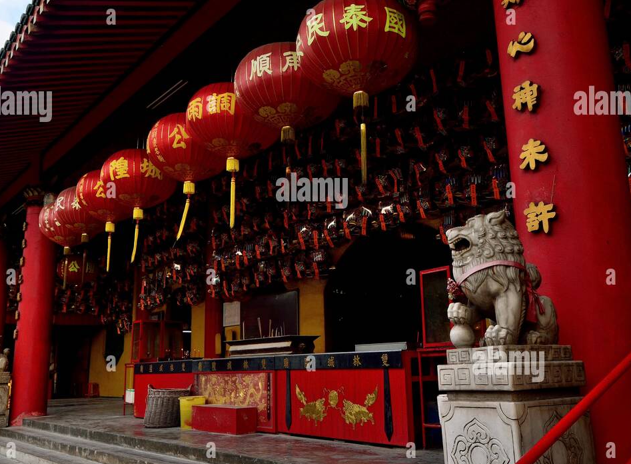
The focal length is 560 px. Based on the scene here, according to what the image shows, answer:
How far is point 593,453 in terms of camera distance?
293cm

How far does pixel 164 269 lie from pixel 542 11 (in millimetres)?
9510

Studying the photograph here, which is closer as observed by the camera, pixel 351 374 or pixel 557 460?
pixel 557 460

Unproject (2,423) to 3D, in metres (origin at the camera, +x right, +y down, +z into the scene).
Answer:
(-5.00, 3.05, 9.01)

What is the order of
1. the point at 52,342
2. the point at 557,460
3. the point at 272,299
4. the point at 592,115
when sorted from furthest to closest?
the point at 52,342 → the point at 272,299 → the point at 592,115 → the point at 557,460

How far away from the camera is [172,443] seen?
19.1ft

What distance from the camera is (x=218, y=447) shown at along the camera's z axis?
547 centimetres

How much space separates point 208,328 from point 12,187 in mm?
4841

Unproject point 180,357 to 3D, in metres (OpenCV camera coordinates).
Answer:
(-2.90, 2.69, 12.07)

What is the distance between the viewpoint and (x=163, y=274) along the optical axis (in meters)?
11.7

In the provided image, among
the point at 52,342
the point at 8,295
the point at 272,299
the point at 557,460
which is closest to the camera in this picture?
the point at 557,460

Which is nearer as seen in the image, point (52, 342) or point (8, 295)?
point (8, 295)

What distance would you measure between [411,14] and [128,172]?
3.86 m

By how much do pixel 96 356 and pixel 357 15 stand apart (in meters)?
18.5

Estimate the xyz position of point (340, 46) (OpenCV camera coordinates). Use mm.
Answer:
(186, -1406, 4235)

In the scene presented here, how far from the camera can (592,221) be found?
10.5 ft

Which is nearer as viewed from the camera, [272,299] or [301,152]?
[301,152]

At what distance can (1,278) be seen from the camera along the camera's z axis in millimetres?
12458

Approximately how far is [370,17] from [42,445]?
675cm

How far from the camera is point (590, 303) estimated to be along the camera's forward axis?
3.11 m

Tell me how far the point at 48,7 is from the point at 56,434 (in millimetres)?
5748

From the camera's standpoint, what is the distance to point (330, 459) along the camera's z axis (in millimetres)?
4644

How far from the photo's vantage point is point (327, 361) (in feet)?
19.7
